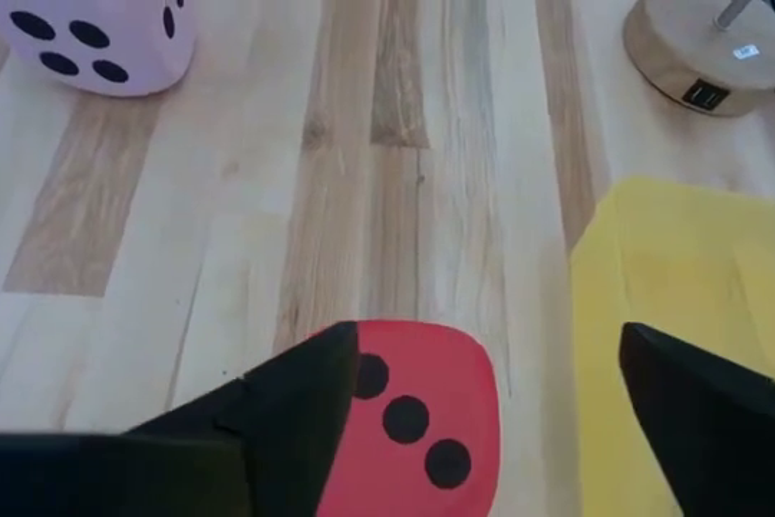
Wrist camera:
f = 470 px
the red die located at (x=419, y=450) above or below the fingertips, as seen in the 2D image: below
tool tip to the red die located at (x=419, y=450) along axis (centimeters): 3.7
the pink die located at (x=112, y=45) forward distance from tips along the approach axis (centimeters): 18.2
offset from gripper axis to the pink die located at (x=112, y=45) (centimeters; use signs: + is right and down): -19.4, -7.6
